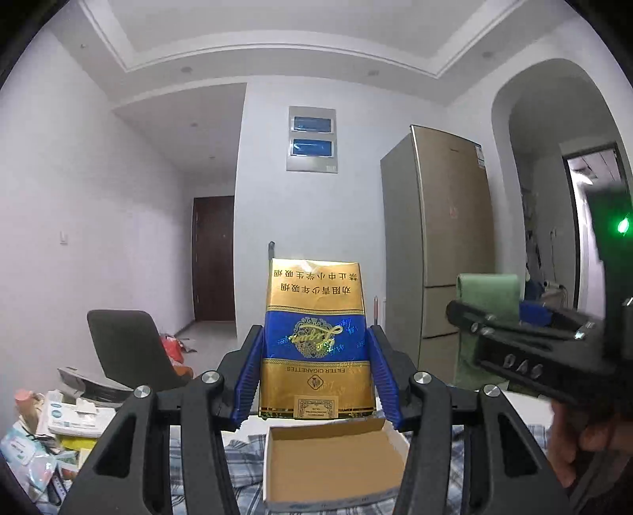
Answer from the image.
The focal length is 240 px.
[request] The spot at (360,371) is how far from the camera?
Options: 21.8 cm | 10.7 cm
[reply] 10.7 cm
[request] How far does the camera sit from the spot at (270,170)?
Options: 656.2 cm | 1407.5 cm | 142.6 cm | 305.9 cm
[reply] 142.6 cm
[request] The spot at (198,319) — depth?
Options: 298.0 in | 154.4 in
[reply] 154.4 in
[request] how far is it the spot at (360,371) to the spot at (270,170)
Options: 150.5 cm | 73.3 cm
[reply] 150.5 cm
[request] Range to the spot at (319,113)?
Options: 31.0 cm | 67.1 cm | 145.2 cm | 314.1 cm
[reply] 145.2 cm
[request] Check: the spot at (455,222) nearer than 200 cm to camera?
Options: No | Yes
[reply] Yes
